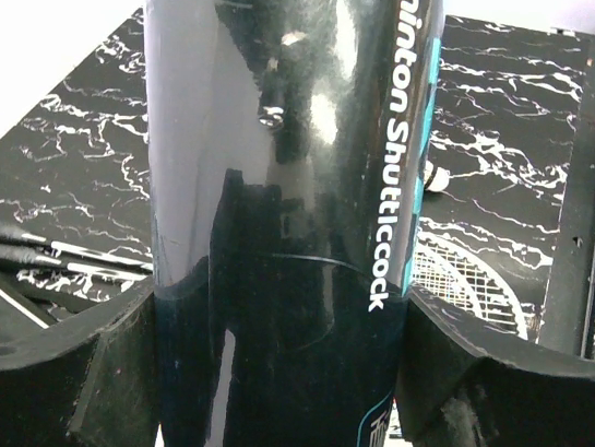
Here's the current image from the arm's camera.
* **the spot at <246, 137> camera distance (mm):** 76
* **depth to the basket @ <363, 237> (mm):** can't see any basket
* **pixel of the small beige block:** not in frame
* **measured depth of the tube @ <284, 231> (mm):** 79
